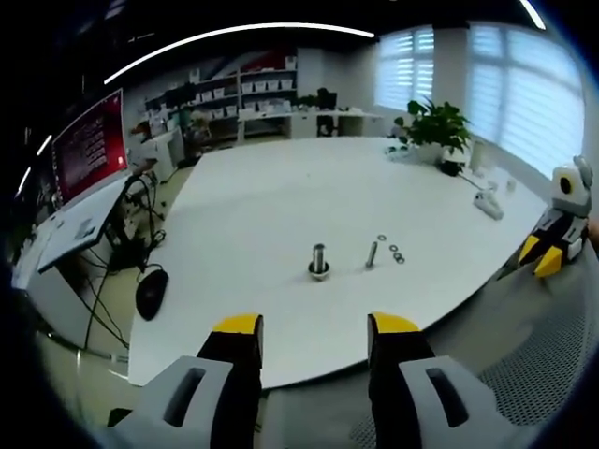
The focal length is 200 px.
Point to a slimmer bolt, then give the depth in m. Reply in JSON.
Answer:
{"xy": [372, 253], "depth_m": 0.346}

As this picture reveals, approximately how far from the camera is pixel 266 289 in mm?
326

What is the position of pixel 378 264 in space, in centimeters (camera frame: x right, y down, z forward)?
(13.2, 7.1, 36.8)

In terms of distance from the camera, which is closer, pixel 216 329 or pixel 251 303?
pixel 216 329

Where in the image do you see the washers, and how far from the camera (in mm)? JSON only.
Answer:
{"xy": [393, 249], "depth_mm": 401}

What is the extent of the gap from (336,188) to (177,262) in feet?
1.635

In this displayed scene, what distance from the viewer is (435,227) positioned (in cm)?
45.9

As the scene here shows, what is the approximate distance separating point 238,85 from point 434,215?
568.9 centimetres

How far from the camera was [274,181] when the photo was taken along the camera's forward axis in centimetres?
66.3

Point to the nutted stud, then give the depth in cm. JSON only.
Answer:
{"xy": [319, 260], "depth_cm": 32.1}

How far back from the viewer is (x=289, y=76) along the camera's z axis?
4208 millimetres

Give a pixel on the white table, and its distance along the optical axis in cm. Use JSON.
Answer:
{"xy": [281, 206], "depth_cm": 53.7}

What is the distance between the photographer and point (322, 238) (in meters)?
0.430

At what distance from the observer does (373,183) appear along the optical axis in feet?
2.153

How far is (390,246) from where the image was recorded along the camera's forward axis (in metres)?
0.407

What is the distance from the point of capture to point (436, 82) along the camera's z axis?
1.943 metres

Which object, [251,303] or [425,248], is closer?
[251,303]

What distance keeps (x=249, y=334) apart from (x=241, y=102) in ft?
19.125

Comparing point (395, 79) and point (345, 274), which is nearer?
point (345, 274)

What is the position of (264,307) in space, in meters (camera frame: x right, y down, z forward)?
(-0.075, 0.128, 0.297)

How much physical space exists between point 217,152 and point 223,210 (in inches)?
28.31
